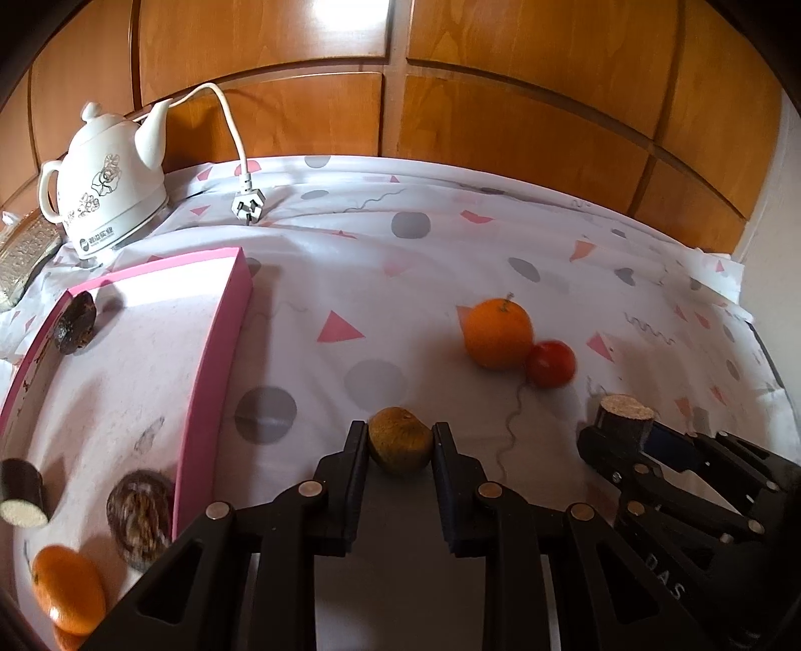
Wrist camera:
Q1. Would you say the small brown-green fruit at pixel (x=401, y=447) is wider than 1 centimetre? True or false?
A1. true

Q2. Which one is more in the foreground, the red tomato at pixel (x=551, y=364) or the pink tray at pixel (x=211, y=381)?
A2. the pink tray

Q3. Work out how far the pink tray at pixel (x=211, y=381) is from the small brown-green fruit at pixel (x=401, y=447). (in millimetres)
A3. around 84 millimetres

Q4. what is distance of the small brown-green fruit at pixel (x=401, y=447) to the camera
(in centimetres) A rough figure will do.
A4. around 10 centimetres

